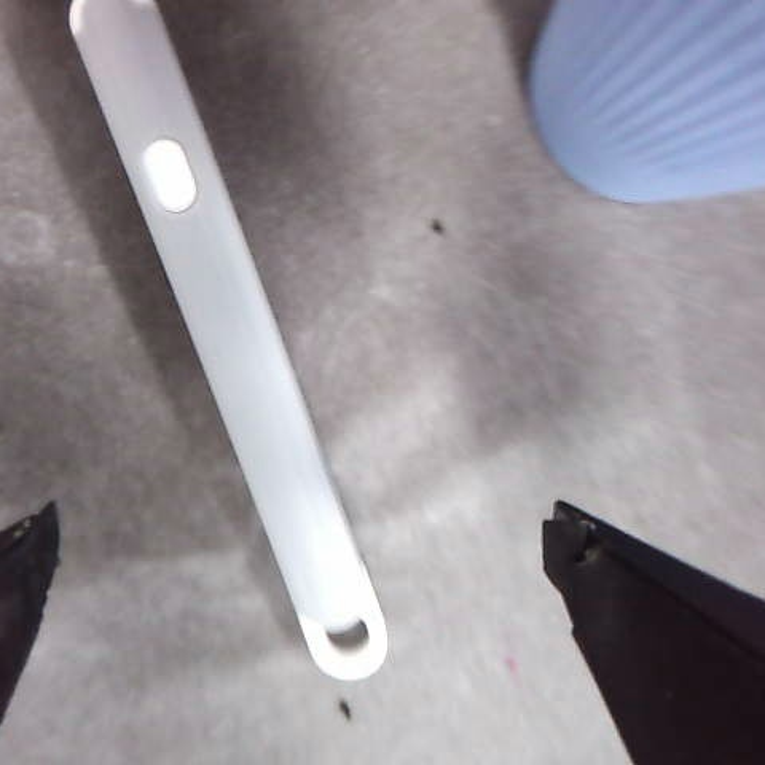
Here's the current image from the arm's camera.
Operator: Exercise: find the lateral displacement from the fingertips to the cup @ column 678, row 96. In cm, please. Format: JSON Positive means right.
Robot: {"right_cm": 6.0}
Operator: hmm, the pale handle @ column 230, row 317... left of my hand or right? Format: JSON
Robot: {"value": "left"}
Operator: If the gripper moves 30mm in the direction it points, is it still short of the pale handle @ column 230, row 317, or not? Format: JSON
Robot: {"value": true}
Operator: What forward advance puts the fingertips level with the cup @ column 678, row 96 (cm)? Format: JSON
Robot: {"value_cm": 1.1}
